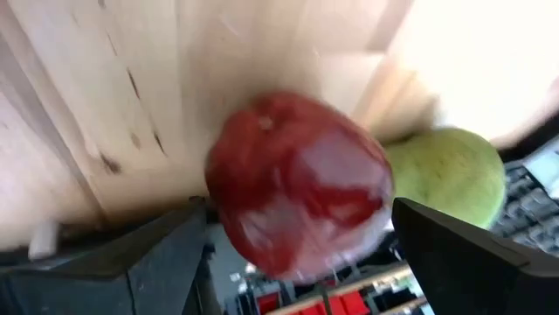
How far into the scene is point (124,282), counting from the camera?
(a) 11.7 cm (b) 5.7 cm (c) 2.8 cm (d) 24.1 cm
b

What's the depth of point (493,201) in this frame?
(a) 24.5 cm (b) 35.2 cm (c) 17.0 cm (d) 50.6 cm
c

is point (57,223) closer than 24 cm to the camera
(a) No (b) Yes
b

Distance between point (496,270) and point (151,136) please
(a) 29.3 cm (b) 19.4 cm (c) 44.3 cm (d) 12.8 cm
d

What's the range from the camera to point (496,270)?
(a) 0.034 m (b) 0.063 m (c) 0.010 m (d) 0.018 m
b

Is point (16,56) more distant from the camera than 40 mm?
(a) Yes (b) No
a

